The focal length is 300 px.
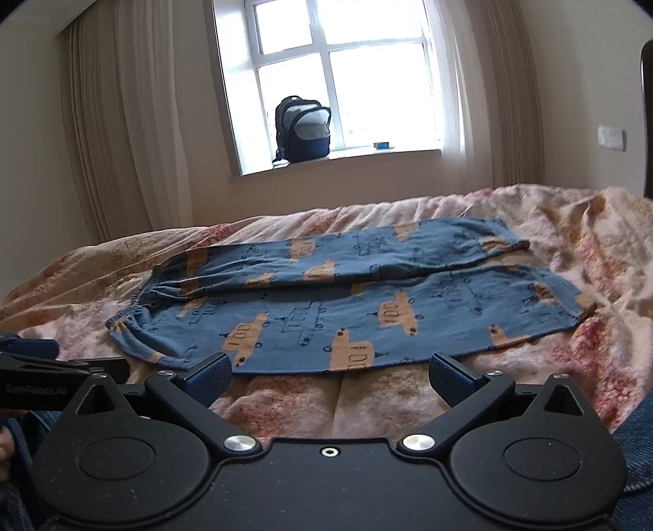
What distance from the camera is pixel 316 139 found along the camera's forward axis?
175.4 cm

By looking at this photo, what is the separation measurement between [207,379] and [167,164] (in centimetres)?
195.5

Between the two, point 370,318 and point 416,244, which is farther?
point 416,244

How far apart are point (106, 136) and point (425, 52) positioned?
8.126ft

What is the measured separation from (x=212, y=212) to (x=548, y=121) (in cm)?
213.5

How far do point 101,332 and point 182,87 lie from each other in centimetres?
178.7

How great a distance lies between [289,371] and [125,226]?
216.2cm

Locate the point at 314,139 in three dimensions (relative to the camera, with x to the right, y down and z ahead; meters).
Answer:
(-0.107, -0.876, 1.739)

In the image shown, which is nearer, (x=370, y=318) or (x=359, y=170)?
(x=370, y=318)

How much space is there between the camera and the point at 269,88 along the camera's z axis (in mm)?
2110

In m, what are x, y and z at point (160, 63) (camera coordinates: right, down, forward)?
(-1.070, -1.354, 1.307)

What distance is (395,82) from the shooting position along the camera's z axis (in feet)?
6.557

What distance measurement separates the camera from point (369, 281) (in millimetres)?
431

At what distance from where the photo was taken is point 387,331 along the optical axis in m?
0.328

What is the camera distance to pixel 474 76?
4.065 feet

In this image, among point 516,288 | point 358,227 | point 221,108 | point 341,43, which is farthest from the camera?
point 341,43

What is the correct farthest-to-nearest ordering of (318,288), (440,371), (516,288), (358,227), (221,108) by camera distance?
(221,108)
(358,227)
(318,288)
(516,288)
(440,371)

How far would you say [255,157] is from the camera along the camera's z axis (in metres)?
1.955

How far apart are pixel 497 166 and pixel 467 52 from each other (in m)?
0.674

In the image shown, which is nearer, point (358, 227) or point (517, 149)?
point (358, 227)

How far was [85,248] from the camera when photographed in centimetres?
64.1

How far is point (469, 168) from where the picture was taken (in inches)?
59.48

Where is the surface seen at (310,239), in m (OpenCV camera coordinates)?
(-0.040, -0.076, 0.563)
